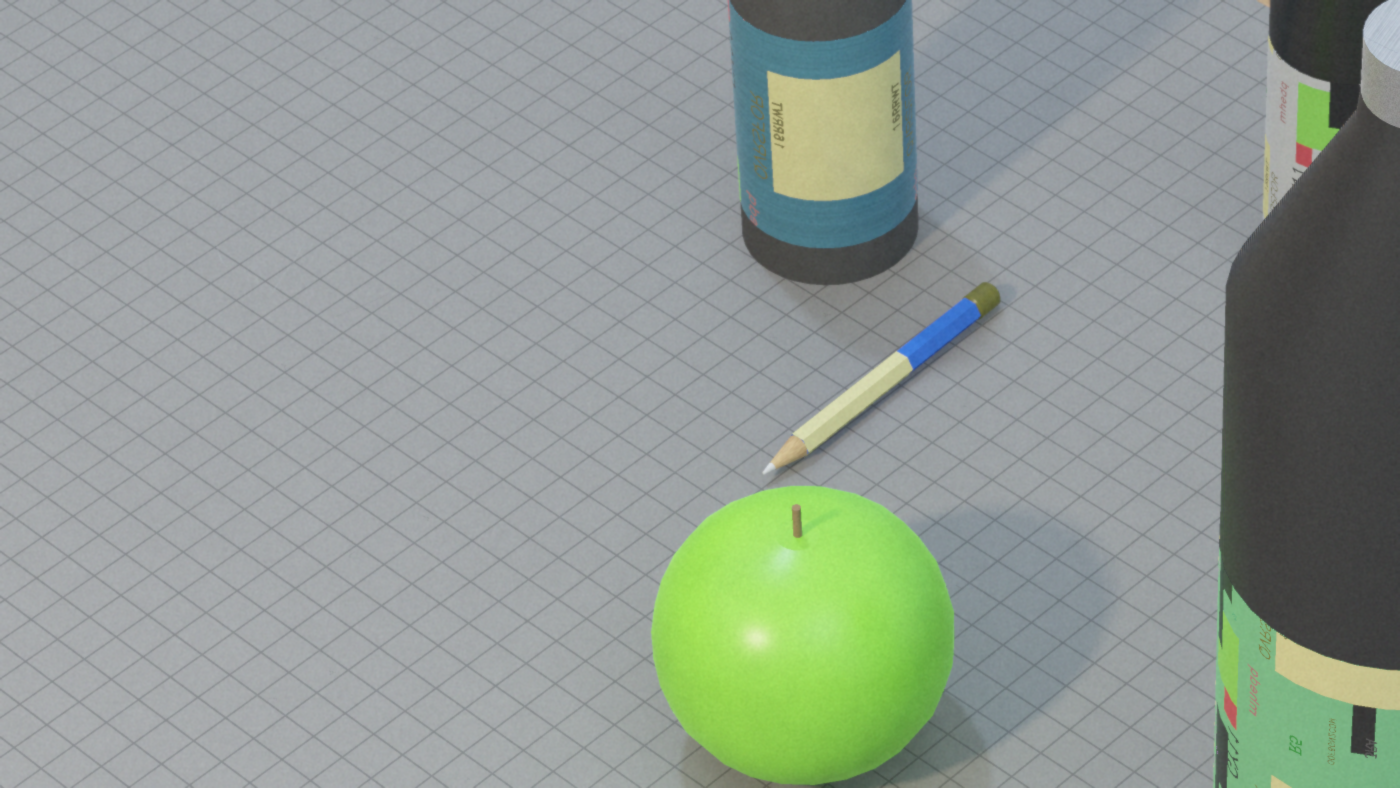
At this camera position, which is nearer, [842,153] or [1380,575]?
[1380,575]

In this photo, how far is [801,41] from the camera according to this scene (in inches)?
58.03

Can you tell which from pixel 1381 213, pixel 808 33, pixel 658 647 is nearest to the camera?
pixel 1381 213

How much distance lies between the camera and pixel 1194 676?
140.9 cm

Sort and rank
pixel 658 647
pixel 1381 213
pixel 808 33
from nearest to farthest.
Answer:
pixel 1381 213 → pixel 658 647 → pixel 808 33

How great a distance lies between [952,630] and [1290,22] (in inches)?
8.59

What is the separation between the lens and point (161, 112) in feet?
5.30

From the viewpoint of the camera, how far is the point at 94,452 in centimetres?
150.0

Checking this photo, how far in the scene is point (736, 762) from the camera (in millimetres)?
1361

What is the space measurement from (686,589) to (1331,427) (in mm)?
257

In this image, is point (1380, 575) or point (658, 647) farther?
point (658, 647)

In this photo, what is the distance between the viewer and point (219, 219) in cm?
157.5

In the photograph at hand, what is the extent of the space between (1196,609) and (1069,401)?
9.3cm

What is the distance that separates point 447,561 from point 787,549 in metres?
0.15

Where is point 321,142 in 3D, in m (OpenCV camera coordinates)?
(-0.119, -0.079, 1.600)

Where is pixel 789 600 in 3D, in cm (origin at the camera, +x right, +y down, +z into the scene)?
(2.4, 5.4, 133.9)

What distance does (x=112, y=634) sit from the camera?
144.4 cm

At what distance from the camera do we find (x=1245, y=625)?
1216 millimetres

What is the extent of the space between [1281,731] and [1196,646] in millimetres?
193

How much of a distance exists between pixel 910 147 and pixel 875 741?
0.24 meters

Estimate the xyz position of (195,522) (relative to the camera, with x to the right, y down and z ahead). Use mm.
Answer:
(-146, 37, 1476)

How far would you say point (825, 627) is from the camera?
1336 millimetres

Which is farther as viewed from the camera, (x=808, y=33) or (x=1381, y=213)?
(x=808, y=33)
